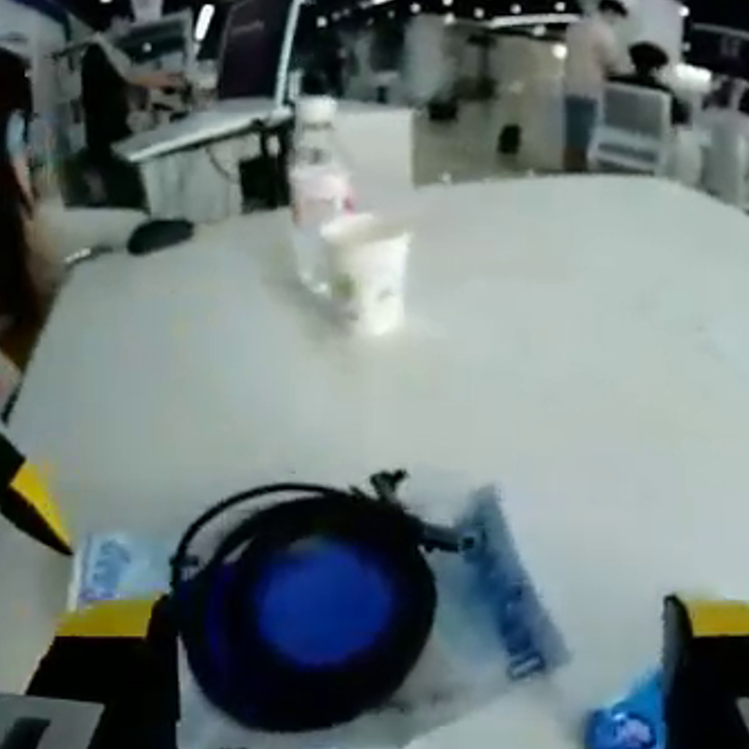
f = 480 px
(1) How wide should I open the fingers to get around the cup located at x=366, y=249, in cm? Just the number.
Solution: 5.6
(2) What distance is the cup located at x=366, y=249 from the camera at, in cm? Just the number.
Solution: 32.7
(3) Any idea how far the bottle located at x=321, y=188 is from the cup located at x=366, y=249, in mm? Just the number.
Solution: 95
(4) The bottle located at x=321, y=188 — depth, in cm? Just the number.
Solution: 37.3
